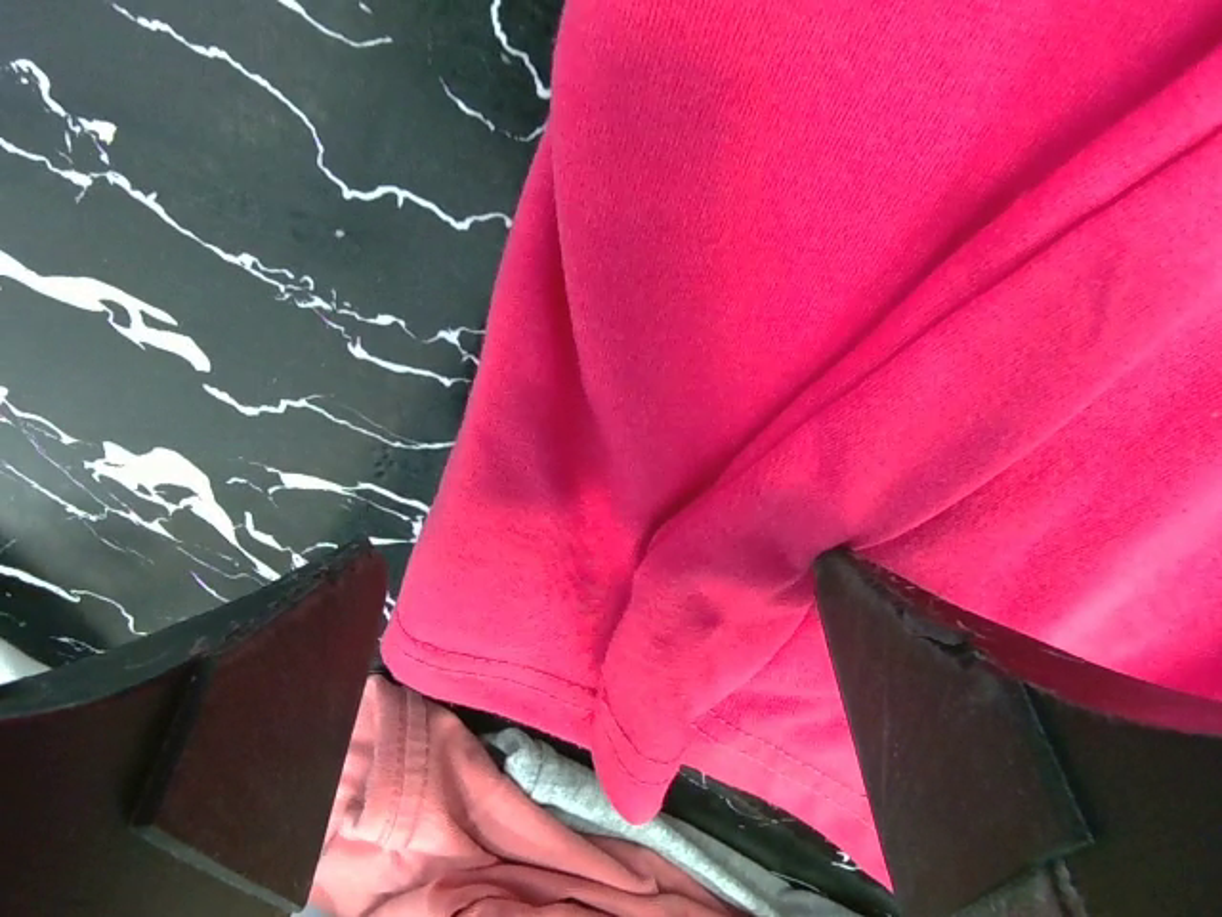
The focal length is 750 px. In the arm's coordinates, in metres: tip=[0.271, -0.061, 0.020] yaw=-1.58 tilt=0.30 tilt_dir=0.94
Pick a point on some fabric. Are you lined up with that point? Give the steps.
Fabric: at (566, 788)
Going straight down, the gripper lands at: (605, 557)
Gap right in the picture ≈ -0.013 m
Gap up in the picture ≈ -0.106 m
Picture right, in the arm's axes = (cos(yaw), sin(yaw)) = (cos(-1.58), sin(-1.58)) = (-0.009, -1.000)
Picture up, in the arm's axes = (-sin(yaw), cos(yaw)) = (1.000, -0.009)
Move = gap right · picture right + gap up · picture up = -0.013 · (-0.009, -1.000) + (-0.106) · (1.000, -0.009) = (-0.106, 0.014) m
Goal = tip + move = (0.271, -0.061) + (-0.106, 0.014) = (0.165, -0.047) m
Length of the move = √((-0.106)² + 0.014²) = 0.107 m
Lined up (within 0.02 m)? 0.107 ≥ 0.02, so no
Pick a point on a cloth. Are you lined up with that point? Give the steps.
Cloth: at (860, 277)
Going straight down, the gripper lands at: (605, 557)
Gap right in the picture ≈ 0.035 m
Gap up in the picture ≈ 0.065 m
Picture right, in the arm's axes = (cos(yaw), sin(yaw)) = (cos(-1.58), sin(-1.58)) = (-0.009, -1.000)
Picture up, in the arm's axes = (-sin(yaw), cos(yaw)) = (1.000, -0.009)
Move = gap right · picture right + gap up · picture up = 0.035 · (-0.009, -1.000) + 0.065 · (1.000, -0.009) = (0.065, -0.036) m
Goal = tip + move = (0.271, -0.061) + (0.065, -0.036) = (0.336, -0.097) m
Length of the move = √(0.065² + (-0.036)²) = 0.074 m
Lined up (within 0.02 m)? 0.074 ≥ 0.02, so no
